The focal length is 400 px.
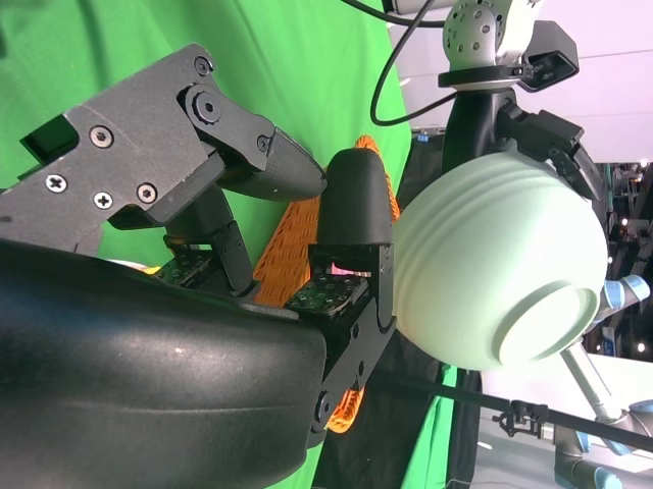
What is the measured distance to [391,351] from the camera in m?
0.903

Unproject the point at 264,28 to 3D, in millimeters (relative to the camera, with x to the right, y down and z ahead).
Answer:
(-67, -217, 397)

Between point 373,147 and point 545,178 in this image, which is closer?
point 545,178

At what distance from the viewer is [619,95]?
2188 millimetres

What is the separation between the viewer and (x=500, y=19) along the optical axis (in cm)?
30.7

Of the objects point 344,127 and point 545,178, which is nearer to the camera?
point 545,178

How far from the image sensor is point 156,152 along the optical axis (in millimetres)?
94

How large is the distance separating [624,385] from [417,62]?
2.020 metres

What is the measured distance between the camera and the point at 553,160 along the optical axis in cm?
31.8

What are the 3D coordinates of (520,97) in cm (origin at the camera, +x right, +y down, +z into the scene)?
(115.4, -89.3, 240.2)

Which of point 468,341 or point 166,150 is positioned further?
point 468,341

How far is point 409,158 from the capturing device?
1236mm

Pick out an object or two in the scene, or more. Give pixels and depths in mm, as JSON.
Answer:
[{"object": "bowl", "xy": [490, 275], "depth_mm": 281}]

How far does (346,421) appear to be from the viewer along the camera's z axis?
1.425 feet

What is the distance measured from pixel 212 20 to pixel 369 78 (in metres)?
0.362

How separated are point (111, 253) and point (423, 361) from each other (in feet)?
2.473

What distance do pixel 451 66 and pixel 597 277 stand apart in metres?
0.207

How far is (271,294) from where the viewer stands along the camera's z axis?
362 mm
